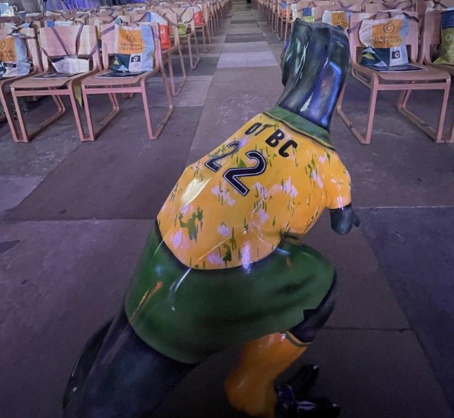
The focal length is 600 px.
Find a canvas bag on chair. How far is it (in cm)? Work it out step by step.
Position in the image: (384, 42)
Edges: (374, 66), (397, 14)
Size in the image = √((397 - 374)² + (66 - 14)²) = 57 px
Physical size ≈ 35.6 cm
Distance = focal length · physical size / size in the image = 600 · 35.6 / 57 = 374.7 cm
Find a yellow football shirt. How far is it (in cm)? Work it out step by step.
Position in the image: (252, 193)
Edges: (167, 244), (332, 147)
Size in the image = √((332 - 167)² + (244 - 147)²) = 191 px
Physical size ≈ 49.5 cm
Distance = focal length · physical size / size in the image = 600 · 49.5 / 191 = 155.5 cm
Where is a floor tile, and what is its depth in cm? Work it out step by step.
Position in the image: (112, 183)
Edges: (10, 219), (193, 135)
Size in the image = √((193 - 10)² + (219 - 135)²) = 201 px
Physical size ≈ 111.7 cm
Distance = focal length · physical size / size in the image = 600 · 111.7 / 201 = 333.4 cm
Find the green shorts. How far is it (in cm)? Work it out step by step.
Position in the image: (221, 299)
Edges: (126, 314), (331, 282)
Size in the image = √((331 - 126)² + (314 - 282)²) = 207 px
Physical size ≈ 52.5 cm
Distance = focal length · physical size / size in the image = 600 · 52.5 / 207 = 152.2 cm
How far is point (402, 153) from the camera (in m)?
3.449
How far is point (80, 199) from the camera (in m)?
3.078
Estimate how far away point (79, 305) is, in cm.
230.7
